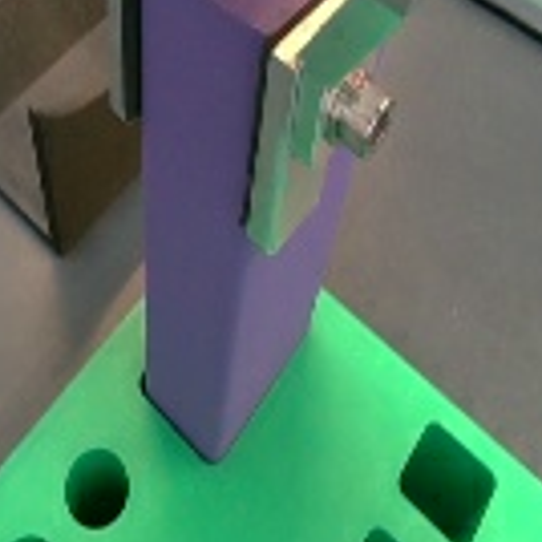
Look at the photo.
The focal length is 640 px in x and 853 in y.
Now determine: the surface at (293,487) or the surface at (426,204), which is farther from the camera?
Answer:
The surface at (426,204).
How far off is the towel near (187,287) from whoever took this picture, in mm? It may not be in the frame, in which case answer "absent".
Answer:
absent
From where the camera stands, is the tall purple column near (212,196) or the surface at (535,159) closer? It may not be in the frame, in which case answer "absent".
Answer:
The tall purple column near (212,196).
